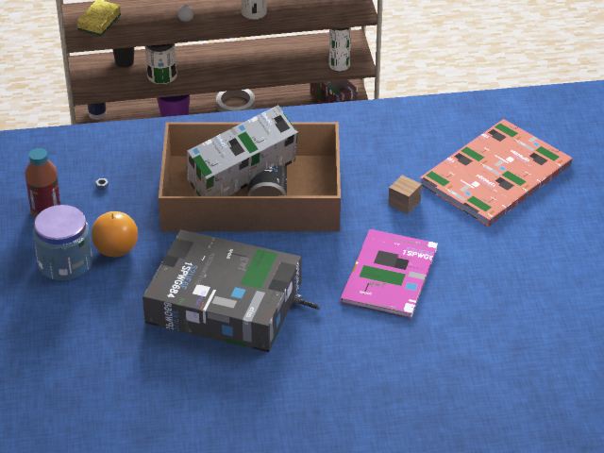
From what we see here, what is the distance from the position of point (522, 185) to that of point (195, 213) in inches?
22.20

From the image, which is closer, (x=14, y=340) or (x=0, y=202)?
(x=14, y=340)

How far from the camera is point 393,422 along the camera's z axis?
239.5 centimetres

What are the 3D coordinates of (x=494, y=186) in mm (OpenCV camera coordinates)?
(331, -69, 2765)

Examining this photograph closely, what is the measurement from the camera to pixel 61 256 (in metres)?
2.575

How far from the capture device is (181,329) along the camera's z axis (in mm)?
2529

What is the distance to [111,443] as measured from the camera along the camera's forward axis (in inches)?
93.15

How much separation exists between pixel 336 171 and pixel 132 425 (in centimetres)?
60.2

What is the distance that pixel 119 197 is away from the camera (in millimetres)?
2769

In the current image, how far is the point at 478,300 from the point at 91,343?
620 millimetres

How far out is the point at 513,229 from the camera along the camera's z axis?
2.707 meters

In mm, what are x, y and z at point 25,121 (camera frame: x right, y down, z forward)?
(-762, -289, 4435)

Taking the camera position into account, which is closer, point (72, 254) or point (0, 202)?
point (72, 254)

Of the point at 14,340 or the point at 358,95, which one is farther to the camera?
the point at 358,95

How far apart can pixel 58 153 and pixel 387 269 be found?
64.8 centimetres

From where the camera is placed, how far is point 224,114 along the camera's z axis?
2.938 meters

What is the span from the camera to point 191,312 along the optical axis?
2.495 meters
